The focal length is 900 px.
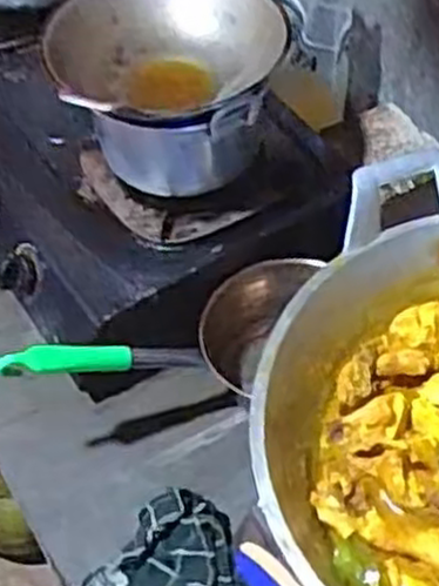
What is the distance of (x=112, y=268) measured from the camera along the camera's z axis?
0.943 metres

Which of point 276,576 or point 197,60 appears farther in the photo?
point 197,60

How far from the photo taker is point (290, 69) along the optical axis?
3.523ft

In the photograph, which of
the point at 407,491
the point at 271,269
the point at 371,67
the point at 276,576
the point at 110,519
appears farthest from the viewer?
the point at 371,67

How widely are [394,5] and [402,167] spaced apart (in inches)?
14.59

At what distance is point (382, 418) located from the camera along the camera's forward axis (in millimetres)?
656

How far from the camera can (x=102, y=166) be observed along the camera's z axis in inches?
38.80

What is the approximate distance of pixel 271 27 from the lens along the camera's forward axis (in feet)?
2.990

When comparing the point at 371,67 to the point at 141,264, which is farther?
the point at 371,67

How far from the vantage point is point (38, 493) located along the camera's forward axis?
0.940m

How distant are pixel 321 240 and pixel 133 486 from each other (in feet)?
1.024

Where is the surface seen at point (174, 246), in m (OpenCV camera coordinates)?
(-0.045, -0.047, 0.939)

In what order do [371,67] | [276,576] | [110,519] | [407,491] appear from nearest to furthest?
[407,491] → [276,576] → [110,519] → [371,67]

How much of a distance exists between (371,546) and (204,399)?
1.288 ft

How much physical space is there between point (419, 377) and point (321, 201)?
0.984 ft

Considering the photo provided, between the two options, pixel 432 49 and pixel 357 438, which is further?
pixel 432 49

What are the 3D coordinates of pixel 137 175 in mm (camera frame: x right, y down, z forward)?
(-82, -119, 955)

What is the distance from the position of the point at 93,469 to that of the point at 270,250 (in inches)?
11.32

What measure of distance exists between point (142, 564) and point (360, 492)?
257 mm

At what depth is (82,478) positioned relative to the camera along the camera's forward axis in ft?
2.978

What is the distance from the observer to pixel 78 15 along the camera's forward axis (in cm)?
93.4

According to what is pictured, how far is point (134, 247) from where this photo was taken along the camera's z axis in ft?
3.119

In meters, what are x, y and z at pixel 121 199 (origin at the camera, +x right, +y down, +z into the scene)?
(-0.101, -0.097, 0.974)
